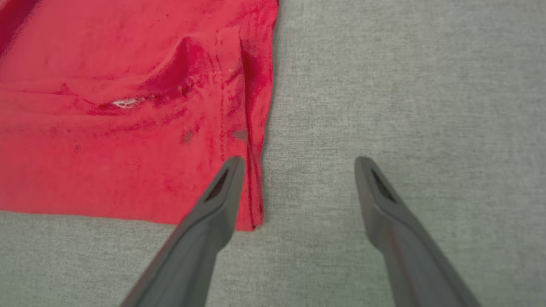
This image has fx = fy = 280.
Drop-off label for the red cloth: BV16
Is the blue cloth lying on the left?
The cloth lying on the left is red, not blue.
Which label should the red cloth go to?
The red cloth should go to the spot labelled BV16.
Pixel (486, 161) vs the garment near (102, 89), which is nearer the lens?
pixel (486, 161)
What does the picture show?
A wrinkled red cloth lies on a grey, fabric-like surface, with two dark gripper fingers reaching in from the bottom.
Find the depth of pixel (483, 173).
5.2 inches
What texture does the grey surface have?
The grey surface has a fine, woven-looking texture with small flecks.
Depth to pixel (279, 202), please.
5.9 inches
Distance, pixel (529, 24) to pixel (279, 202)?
7.0 inches
